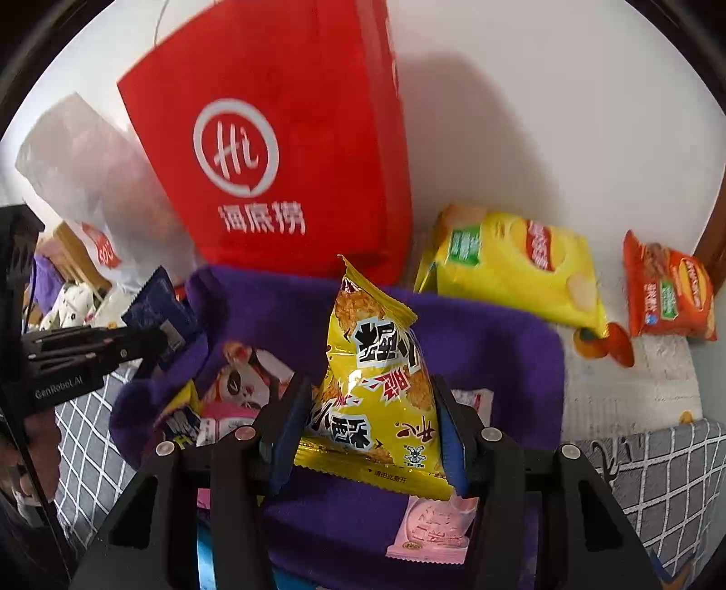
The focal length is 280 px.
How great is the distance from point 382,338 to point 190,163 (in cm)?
22.2

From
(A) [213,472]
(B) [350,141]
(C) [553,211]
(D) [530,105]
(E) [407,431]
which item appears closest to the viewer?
(A) [213,472]

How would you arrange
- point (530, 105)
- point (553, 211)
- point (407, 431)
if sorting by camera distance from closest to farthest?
1. point (407, 431)
2. point (530, 105)
3. point (553, 211)

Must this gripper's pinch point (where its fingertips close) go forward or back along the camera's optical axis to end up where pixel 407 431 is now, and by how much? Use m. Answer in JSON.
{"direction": "back", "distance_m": 0.036}

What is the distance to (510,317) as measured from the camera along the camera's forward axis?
0.189 meters

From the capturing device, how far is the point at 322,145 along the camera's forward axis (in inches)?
5.85

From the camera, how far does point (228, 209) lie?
0.215 metres

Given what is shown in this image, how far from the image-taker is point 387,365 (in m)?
0.097

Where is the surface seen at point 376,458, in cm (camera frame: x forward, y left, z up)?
(9.2, -0.3, -5.5)

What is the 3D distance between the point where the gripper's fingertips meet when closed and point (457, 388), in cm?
8.6

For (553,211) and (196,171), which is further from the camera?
(553,211)

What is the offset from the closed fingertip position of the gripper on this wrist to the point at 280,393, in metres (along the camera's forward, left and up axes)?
(0.030, 0.055, -0.015)

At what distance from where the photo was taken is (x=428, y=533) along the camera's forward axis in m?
0.119

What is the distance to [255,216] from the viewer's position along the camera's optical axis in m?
0.213

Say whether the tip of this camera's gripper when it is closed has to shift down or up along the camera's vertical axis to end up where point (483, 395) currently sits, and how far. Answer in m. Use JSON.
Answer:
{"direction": "down", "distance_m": 0.023}

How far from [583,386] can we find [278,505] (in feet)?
0.825

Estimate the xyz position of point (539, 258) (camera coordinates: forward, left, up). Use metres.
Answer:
(0.212, -0.151, 0.044)

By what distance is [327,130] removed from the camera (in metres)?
0.140

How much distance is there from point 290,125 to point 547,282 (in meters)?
0.229

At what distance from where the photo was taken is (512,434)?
0.150 m

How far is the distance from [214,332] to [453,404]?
23.8 centimetres

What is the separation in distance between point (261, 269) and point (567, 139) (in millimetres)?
347

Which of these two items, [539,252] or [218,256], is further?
[218,256]

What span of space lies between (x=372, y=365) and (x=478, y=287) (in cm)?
14.9

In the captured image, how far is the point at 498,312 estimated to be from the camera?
19.2cm

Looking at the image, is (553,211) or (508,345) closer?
(508,345)

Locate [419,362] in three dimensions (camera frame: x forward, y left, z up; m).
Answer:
(0.107, -0.020, -0.021)
